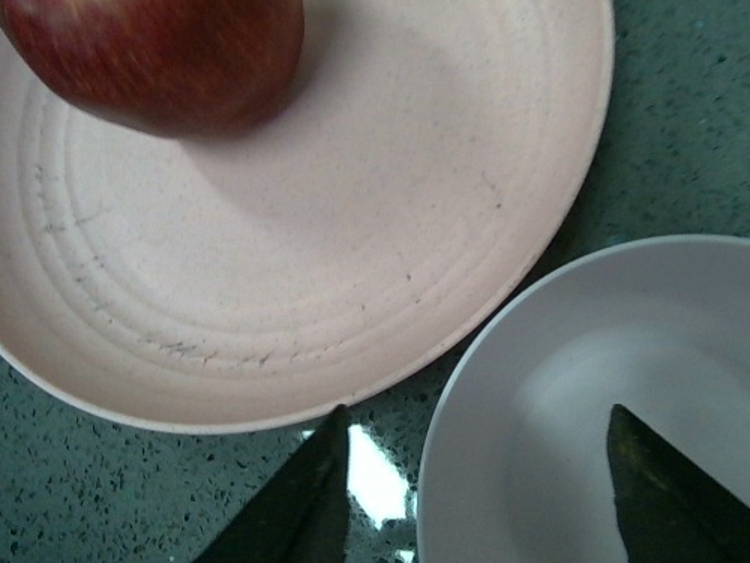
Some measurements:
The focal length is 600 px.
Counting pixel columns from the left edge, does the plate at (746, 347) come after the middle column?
yes
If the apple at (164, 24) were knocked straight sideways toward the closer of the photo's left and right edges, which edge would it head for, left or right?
left
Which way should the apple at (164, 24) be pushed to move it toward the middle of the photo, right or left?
right
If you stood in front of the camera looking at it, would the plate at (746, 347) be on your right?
no
